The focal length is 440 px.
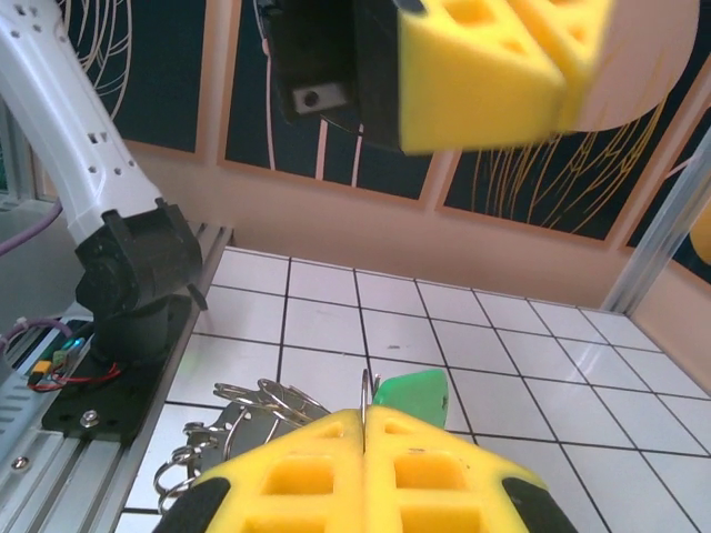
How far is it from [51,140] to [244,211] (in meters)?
0.366

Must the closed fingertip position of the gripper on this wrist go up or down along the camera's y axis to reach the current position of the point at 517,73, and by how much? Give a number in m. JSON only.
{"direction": "up", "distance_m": 0.077}

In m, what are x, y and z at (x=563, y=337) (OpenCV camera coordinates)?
(0.316, 0.100, 0.660)

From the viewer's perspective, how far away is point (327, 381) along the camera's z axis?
18.15 inches

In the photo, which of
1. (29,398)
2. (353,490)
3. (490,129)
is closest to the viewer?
(353,490)

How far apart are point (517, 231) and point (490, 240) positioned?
4.8cm

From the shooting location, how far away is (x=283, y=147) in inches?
25.54

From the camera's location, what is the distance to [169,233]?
36.4 centimetres

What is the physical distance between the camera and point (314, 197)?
68.9 cm

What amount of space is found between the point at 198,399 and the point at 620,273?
30.17 inches

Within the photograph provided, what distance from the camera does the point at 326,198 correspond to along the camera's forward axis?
0.691 metres

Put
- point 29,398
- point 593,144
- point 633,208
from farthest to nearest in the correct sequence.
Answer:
point 633,208 > point 593,144 > point 29,398

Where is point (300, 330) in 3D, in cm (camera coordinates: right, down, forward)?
(-6.5, 7.0, 52.3)

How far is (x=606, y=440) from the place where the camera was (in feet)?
1.578

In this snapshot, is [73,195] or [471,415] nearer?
[73,195]

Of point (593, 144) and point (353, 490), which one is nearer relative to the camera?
point (353, 490)

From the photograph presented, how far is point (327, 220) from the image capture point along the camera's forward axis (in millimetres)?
706

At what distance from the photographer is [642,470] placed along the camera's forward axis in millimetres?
455

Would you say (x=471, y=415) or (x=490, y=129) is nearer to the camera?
(x=490, y=129)

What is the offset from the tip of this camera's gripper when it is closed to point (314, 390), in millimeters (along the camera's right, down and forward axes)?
(-43, 87, 352)

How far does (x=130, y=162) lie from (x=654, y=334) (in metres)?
0.847

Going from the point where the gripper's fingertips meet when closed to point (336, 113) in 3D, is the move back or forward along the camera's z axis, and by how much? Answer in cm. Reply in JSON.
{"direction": "forward", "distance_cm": 7.5}

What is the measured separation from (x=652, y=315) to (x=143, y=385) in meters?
0.820

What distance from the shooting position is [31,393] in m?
0.363

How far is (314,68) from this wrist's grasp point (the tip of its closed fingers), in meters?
0.120

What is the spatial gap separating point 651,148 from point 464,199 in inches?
12.09

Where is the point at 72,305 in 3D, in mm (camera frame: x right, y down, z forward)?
(-302, 37, 466)
